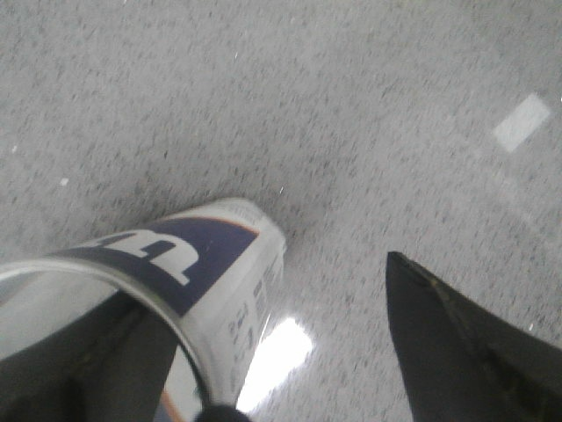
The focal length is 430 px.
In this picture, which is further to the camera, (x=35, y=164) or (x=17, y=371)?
(x=35, y=164)

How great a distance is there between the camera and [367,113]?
357 mm

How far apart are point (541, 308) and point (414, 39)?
0.811 ft

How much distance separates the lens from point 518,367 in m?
0.066

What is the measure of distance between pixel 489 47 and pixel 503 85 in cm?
3.8

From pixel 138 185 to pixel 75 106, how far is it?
0.073m

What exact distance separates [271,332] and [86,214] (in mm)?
152

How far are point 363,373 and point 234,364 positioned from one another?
21.5 centimetres

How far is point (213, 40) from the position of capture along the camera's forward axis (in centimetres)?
34.6

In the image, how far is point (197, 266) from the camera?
13.0 cm

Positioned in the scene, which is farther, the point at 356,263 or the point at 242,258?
the point at 356,263

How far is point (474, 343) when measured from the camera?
3.00 inches

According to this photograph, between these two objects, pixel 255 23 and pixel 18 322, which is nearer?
pixel 18 322

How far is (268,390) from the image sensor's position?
29.4 centimetres

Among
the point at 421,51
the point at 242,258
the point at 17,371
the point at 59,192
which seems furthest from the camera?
the point at 421,51

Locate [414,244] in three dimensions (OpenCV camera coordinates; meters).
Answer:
(0.104, 0.042, 0.338)

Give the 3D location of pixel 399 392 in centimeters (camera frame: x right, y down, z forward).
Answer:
(8.5, 14.4, 31.1)

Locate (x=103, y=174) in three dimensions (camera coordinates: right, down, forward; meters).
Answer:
(-0.126, -0.012, 0.306)

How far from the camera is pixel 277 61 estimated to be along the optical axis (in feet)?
1.156

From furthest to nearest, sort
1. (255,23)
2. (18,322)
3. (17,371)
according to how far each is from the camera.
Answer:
(255,23) → (18,322) → (17,371)

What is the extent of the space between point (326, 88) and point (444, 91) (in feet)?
0.350

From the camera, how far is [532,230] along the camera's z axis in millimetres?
361

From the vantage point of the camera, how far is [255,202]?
0.322m
